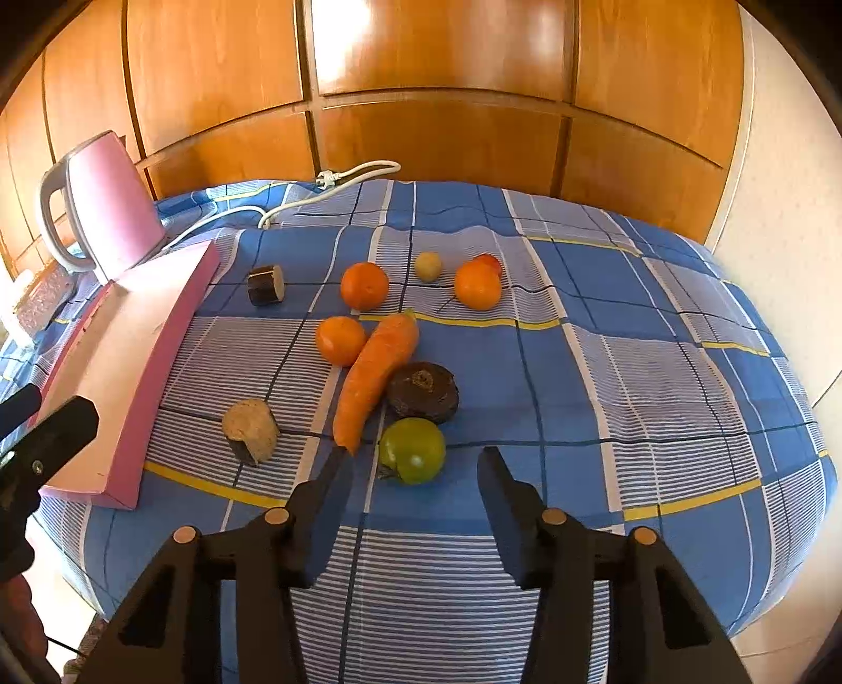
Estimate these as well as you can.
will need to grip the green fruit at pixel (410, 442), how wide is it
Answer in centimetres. 3.3
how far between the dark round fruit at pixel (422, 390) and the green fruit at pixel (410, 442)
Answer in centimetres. 3.7
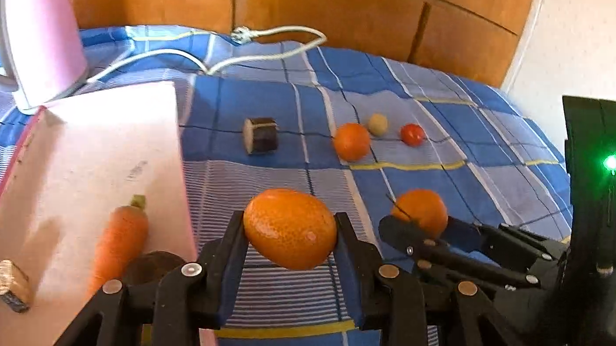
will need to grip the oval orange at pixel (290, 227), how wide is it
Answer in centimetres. 3.9
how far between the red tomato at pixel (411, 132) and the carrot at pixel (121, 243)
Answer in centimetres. 31.4
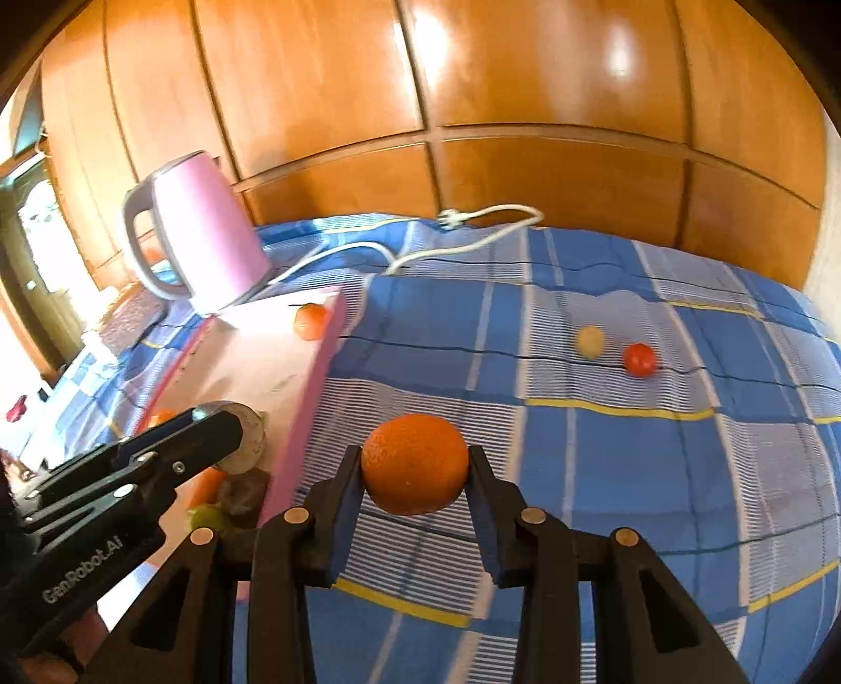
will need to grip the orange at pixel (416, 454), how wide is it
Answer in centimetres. 3.6
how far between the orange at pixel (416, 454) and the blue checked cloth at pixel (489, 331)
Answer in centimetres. 20.3
